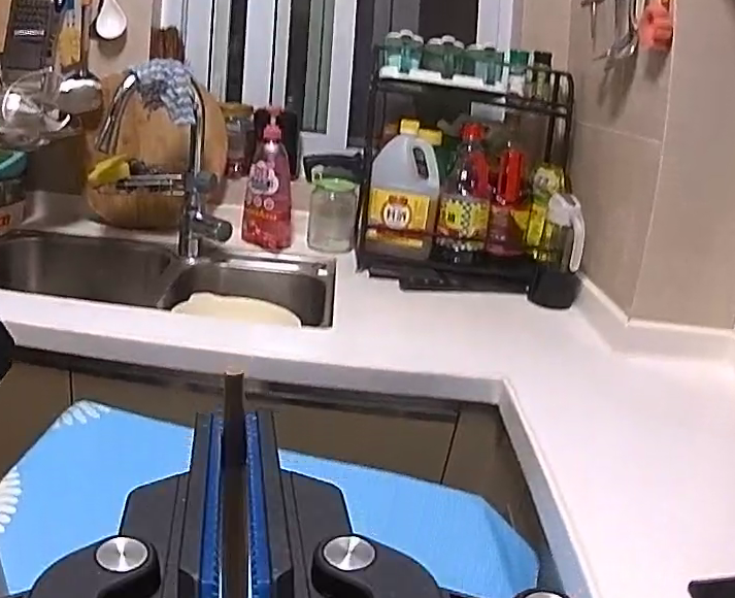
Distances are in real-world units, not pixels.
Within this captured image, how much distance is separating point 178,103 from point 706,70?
869mm

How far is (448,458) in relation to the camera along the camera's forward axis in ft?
2.82

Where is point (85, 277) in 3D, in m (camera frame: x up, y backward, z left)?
(0.042, -1.208, 0.576)

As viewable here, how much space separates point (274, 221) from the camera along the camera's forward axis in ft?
4.08

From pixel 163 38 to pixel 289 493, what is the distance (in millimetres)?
1331

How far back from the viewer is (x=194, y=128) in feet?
3.58

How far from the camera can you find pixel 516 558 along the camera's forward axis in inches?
22.92

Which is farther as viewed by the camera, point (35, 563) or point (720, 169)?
point (720, 169)

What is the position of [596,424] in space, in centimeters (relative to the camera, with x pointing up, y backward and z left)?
(-15.0, -72.6, -28.3)

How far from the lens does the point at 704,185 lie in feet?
2.81

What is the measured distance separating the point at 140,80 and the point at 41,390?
542 millimetres

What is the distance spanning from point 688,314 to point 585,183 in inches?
12.79

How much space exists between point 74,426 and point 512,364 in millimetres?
573

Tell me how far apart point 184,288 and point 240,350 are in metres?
0.36

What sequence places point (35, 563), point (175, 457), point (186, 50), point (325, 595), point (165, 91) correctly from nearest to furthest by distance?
point (325, 595), point (35, 563), point (175, 457), point (165, 91), point (186, 50)

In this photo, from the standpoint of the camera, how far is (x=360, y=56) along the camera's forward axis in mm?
1317

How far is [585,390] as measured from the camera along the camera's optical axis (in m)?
0.81

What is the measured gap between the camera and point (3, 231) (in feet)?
3.77

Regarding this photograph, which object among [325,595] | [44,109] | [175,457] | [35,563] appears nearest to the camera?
[325,595]

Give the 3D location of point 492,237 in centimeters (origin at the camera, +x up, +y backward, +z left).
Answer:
(11.5, -119.8, -24.2)

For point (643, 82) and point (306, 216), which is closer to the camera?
point (643, 82)

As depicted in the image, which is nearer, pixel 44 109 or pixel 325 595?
pixel 325 595

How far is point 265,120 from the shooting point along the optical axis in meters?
1.23
